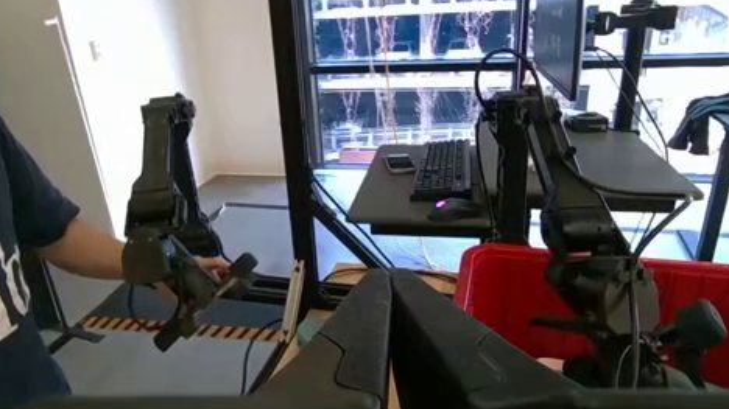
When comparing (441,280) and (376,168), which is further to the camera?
(376,168)

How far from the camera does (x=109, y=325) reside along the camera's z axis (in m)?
2.618

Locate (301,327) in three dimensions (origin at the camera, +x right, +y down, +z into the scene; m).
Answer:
(-0.116, 0.225, 0.917)

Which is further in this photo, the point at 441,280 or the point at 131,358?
the point at 131,358

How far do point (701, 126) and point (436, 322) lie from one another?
3052mm

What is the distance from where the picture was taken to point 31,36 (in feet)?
9.499

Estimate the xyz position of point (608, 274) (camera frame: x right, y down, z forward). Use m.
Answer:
(0.267, 0.077, 0.560)

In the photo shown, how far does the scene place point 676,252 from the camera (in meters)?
2.848

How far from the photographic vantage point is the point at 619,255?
0.564m

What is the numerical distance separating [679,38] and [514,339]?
3.678 meters

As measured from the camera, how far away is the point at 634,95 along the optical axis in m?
1.496

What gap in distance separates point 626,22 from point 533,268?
0.872 metres

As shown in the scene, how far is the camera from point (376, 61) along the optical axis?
390.8 cm

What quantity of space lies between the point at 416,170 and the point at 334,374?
1.409 metres

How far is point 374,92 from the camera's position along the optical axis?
3.993 m

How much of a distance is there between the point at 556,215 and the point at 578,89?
0.644 metres

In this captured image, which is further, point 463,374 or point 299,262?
point 299,262

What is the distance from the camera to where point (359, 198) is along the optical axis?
1355 mm

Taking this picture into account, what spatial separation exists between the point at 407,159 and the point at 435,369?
1.504m

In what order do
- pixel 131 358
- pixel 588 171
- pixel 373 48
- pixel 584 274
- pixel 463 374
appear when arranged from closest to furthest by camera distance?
1. pixel 463 374
2. pixel 584 274
3. pixel 588 171
4. pixel 131 358
5. pixel 373 48

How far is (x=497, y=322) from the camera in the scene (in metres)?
0.802

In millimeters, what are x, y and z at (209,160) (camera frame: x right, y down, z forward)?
(-1303, -366, 4193)

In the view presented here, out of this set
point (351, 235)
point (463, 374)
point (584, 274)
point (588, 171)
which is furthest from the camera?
point (588, 171)
